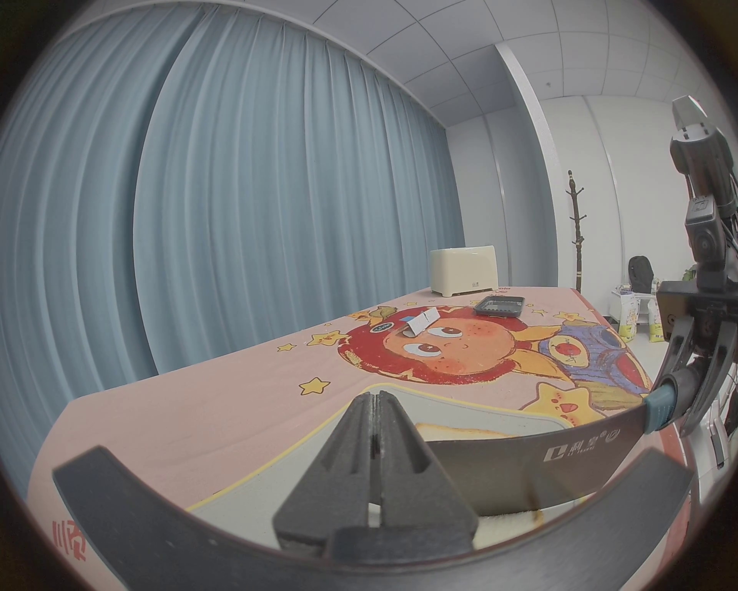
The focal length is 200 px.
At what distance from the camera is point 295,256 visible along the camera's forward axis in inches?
37.17

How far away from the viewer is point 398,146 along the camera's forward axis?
1.522 metres

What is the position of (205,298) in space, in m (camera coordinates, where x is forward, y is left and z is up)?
(0.653, 0.652, -0.015)

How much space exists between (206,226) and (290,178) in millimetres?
468

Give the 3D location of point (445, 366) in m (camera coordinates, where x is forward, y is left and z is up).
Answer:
(0.232, -0.094, -0.089)

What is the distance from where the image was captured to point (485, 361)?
0.226 metres

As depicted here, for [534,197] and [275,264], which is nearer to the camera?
[275,264]

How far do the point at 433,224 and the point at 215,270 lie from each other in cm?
192.1

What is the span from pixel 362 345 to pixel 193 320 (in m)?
0.722

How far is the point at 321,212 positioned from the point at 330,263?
0.951 ft

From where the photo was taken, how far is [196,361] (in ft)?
2.009

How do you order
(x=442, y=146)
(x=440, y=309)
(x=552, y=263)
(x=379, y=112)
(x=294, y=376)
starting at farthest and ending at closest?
(x=442, y=146) > (x=552, y=263) > (x=379, y=112) > (x=440, y=309) > (x=294, y=376)

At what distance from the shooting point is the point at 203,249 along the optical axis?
25.60 inches

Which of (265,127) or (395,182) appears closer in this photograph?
(265,127)

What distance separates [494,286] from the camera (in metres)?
0.645

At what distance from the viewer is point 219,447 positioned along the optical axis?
119 millimetres

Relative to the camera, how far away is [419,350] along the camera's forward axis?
0.287m

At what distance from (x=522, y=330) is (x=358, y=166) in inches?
52.73

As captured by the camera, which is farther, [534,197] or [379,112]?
[534,197]

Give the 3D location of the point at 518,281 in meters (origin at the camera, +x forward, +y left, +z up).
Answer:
(2.272, -1.970, 0.174)

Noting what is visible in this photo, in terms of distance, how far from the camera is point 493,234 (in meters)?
2.374

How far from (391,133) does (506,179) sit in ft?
5.628

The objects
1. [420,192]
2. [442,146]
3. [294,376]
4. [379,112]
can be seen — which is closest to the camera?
[294,376]
